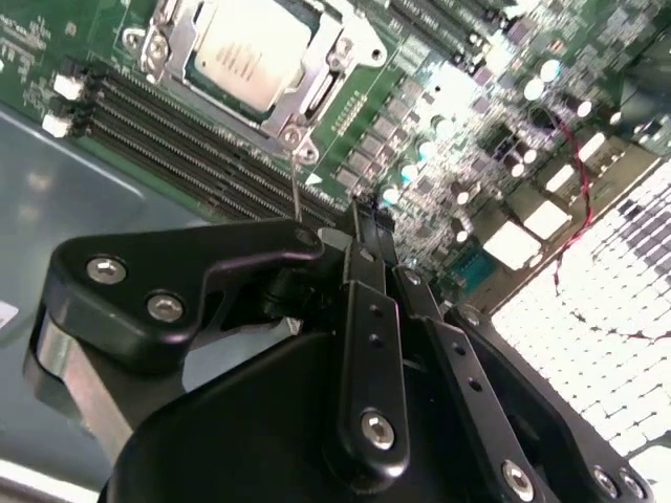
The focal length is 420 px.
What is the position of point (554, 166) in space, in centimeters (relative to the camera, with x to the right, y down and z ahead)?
(10.6, -4.0, 19.8)

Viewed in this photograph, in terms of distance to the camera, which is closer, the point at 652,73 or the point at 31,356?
the point at 31,356

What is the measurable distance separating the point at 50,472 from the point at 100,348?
0.058m

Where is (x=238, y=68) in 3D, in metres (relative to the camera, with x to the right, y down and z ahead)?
(-0.042, -0.080, 0.182)

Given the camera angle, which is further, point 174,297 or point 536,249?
point 536,249

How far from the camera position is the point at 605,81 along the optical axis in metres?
0.185

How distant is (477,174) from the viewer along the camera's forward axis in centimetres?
21.0

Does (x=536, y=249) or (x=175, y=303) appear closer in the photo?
(x=175, y=303)

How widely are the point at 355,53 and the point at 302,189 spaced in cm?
7.0

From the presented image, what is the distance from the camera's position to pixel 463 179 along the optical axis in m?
0.211

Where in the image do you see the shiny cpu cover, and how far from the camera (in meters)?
(317, 83), 0.185 meters

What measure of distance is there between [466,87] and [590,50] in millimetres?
54

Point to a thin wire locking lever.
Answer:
(297, 196)

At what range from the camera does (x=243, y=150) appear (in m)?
0.207

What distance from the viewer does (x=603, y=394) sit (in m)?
0.139

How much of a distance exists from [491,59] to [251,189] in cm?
12.7

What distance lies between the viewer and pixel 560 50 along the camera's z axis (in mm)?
180

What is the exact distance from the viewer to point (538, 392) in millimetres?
94

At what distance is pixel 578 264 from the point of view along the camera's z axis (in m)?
0.178
